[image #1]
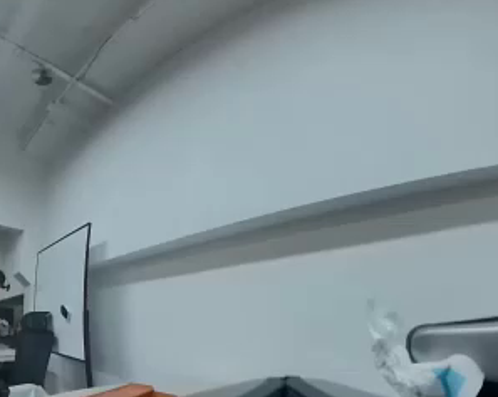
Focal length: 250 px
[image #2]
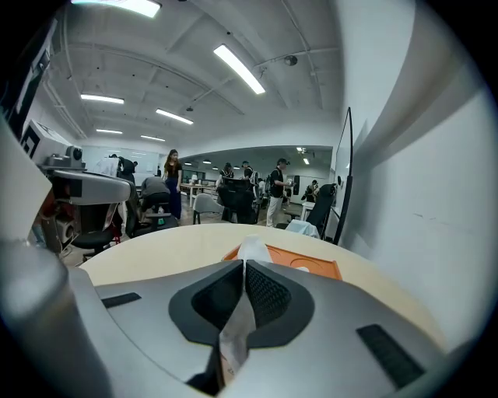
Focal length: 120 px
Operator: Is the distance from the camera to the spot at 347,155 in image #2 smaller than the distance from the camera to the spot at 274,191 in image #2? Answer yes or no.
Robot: yes
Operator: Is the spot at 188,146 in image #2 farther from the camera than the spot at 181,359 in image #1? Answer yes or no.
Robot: yes
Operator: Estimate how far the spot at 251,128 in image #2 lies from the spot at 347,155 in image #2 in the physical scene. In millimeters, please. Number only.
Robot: 3131
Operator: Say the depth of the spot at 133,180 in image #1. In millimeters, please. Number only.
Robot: 1685
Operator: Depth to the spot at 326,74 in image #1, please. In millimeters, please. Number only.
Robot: 1141
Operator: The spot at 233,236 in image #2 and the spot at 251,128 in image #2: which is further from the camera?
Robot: spot at 251,128 in image #2
